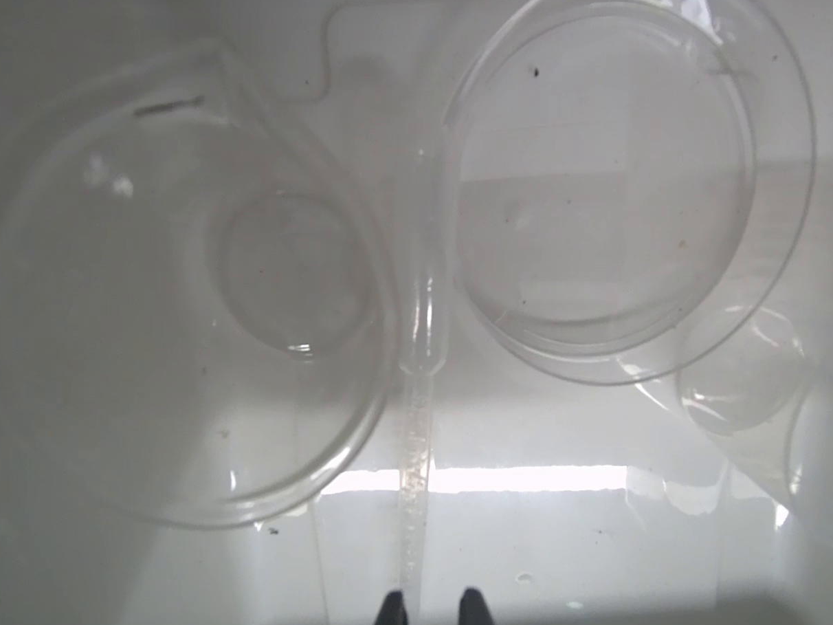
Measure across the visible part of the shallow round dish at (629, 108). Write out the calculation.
Actual span ~ 10.3 cm
Edges: (445, 160), (809, 182)
Apparent span = sqrt((809 - 445)**2 + (182 - 160)**2) = 365 px
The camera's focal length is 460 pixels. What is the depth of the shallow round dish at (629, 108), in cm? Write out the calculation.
Depth = focal length * actual span / apparent span = 460 * 10.3 / 365 = 13.0 cm
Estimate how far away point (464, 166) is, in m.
0.13
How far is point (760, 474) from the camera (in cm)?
15.3
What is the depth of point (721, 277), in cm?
13.6
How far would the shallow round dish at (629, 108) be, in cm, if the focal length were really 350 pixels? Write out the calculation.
Depth = focal length * actual span / apparent span = 350 * 10.3 / 365 = 9.9 cm
